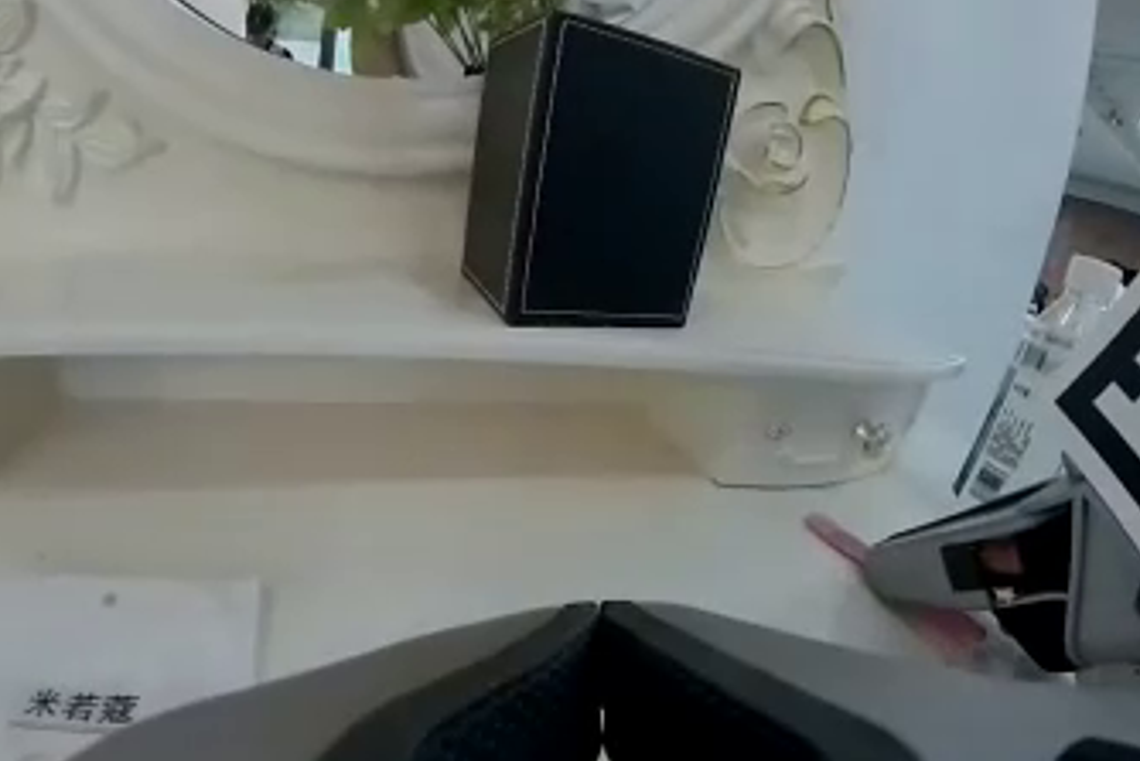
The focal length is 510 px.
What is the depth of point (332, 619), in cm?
16.0
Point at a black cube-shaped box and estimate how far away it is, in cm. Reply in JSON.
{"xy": [602, 175], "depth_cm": 19.0}
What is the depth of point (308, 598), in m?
0.164
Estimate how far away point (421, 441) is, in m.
0.276
